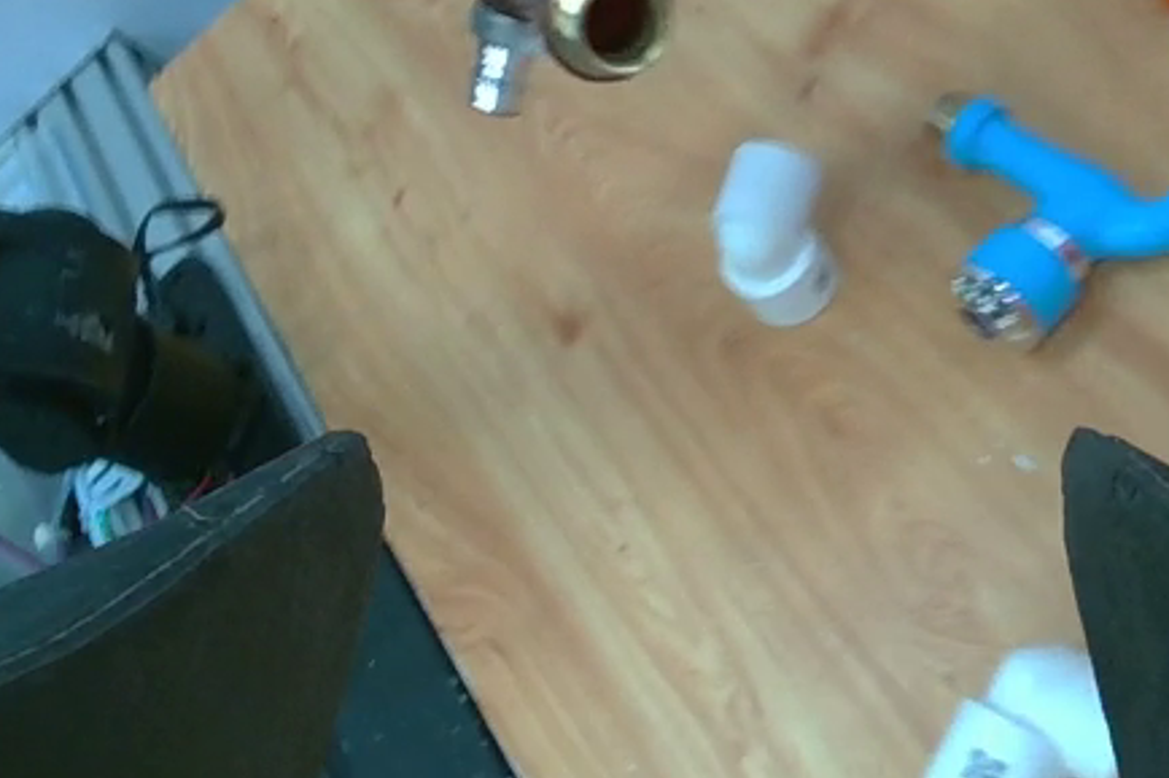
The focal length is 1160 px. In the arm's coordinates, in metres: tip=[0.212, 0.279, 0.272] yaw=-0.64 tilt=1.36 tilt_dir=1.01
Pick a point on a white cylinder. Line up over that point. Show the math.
White cylinder: pixel (1000, 771)
Spot straight below the gripper: (997, 703)
Error right in the picture ≈ -0.001 m
Error up in the picture ≈ -0.019 m
Picture right, in the arm's axes = (cos(yaw), sin(yaw)) = (cos(-0.64), sin(-0.64)) = (0.802, -0.597)
Picture up, in the arm's axes = (-sin(yaw), cos(yaw)) = (0.597, 0.802)
Move = error right × picture right + error up × picture up = -0.001 × (0.802, -0.597) + (-0.019) × (0.597, 0.802) = (-0.012, -0.015) m
Target = tip + move = (0.212, 0.279) + (-0.012, -0.015) = (0.200, 0.264) m
Distance to move = √((-0.012)² + (-0.015)²) = 0.019 m
Already lined up (within 0.02 m)? 0.019 < 0.02, so yes
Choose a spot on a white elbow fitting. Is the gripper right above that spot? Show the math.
White elbow fitting: pixel (779, 270)
Spot straight below the gripper: (997, 703)
Error right in the picture ≈ -0.061 m
Error up in the picture ≈ 0.153 m
Picture right, in the arm's axes = (cos(yaw), sin(yaw)) = (cos(-0.64), sin(-0.64)) = (0.802, -0.597)
Picture up, in the arm's axes = (-sin(yaw), cos(yaw)) = (0.597, 0.802)
Move = error right × picture right + error up × picture up = -0.061 × (0.802, -0.597) + 0.153 × (0.597, 0.802) = (0.042, 0.159) m
Target = tip + move = (0.212, 0.279) + (0.042, 0.159) = (0.254, 0.438) m
Distance to move = √(0.042² + 0.159²) = 0.164 m
Lined up (within 0.02 m)? 0.164 ≥ 0.02, so no
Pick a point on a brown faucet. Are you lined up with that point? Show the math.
Brown faucet: pixel (572, 4)
Spot straight below the gripper: (997, 703)
Error right in the picture ≈ -0.035 m
Error up in the picture ≈ 0.106 m
Picture right, in the arm's axes = (cos(yaw), sin(yaw)) = (cos(-0.64), sin(-0.64)) = (0.802, -0.597)
Picture up, in the arm's axes = (-sin(yaw), cos(yaw)) = (0.597, 0.802)
Move = error right × picture right + error up × picture up = -0.035 × (0.802, -0.597) + 0.106 × (0.597, 0.802) = (0.035, 0.106) m
Target = tip + move = (0.212, 0.279) + (0.035, 0.106) = (0.247, 0.385) m
Distance to move = √(0.035² + 0.106²) = 0.112 m
Lined up (within 0.02 m)? 0.112 ≥ 0.02, so no
